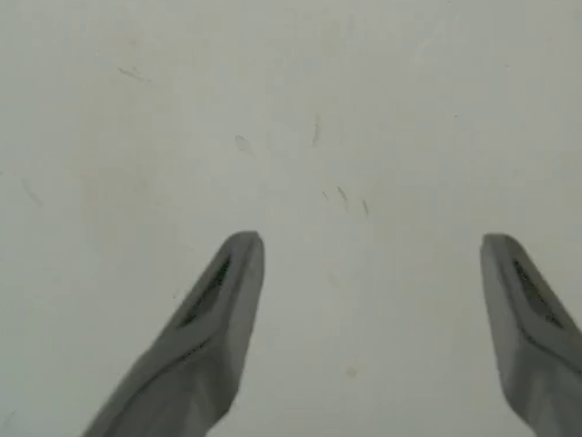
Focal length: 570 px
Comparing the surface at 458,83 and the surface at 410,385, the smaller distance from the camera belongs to the surface at 458,83.
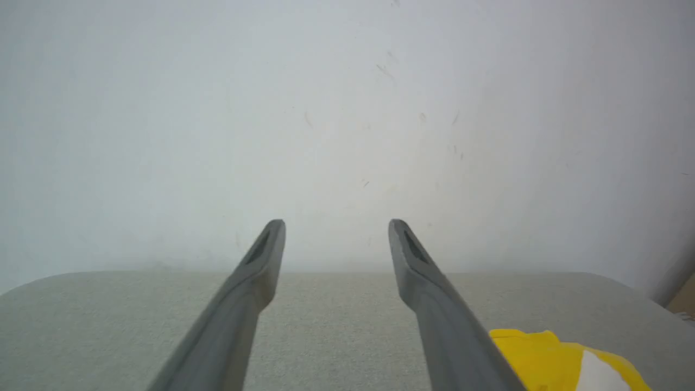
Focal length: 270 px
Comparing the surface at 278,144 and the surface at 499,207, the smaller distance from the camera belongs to the surface at 278,144.
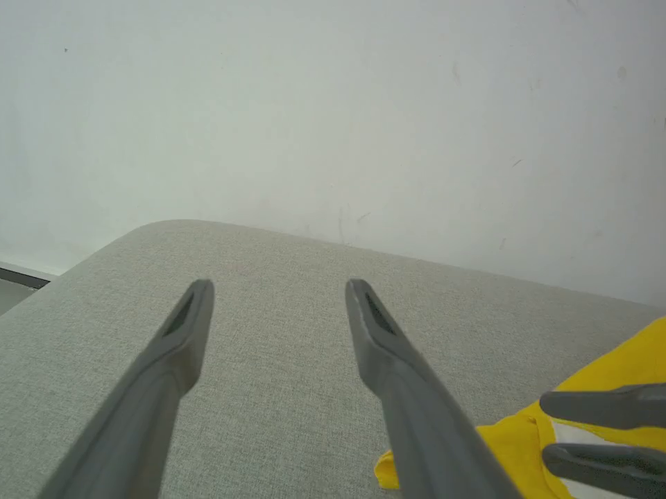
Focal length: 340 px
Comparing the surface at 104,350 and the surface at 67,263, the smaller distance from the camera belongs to the surface at 104,350.
